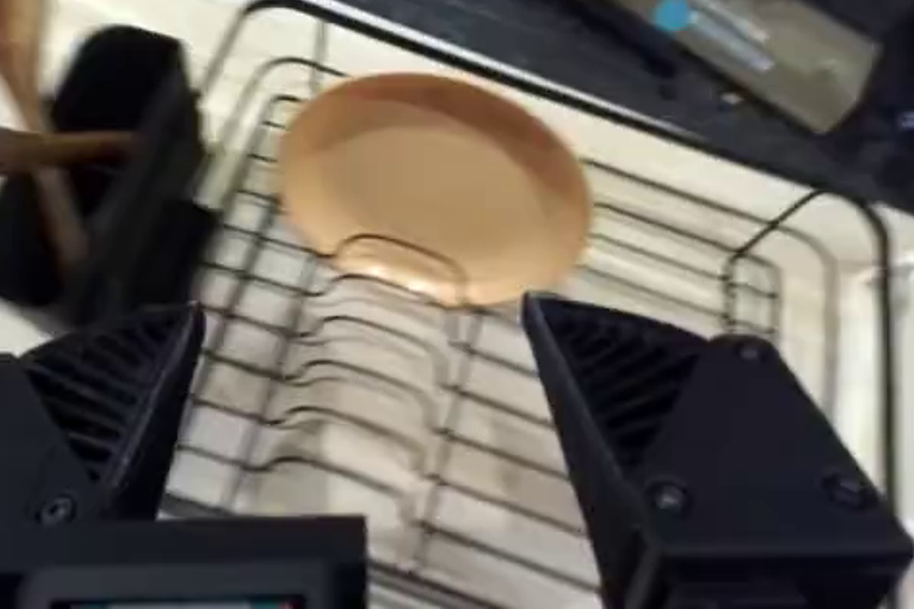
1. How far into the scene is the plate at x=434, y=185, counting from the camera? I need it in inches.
16.2
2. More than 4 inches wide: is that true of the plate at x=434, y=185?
Yes
